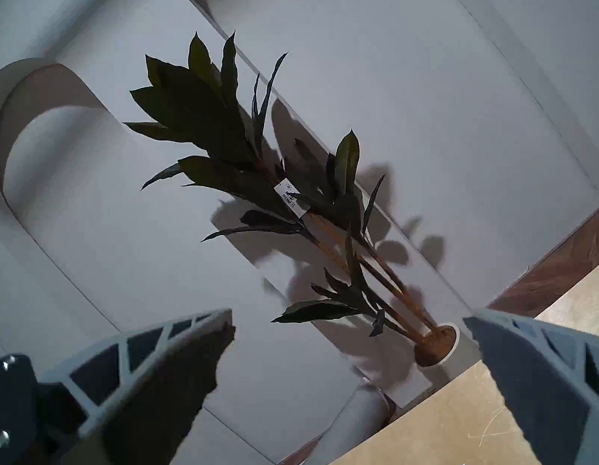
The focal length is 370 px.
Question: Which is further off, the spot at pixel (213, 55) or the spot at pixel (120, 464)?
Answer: The spot at pixel (213, 55).

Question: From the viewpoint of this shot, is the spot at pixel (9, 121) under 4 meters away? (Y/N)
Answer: Y.

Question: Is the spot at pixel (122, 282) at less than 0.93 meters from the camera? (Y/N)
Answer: N.

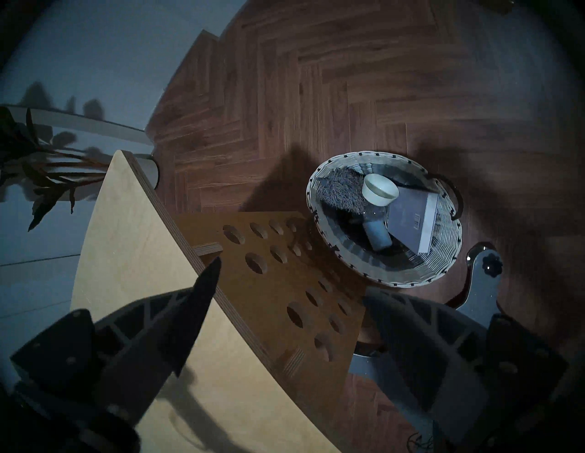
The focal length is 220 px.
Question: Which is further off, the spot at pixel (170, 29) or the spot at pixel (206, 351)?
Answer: The spot at pixel (170, 29).

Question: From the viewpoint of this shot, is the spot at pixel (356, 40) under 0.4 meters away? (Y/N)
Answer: N.

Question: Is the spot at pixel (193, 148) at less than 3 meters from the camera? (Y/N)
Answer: Y.

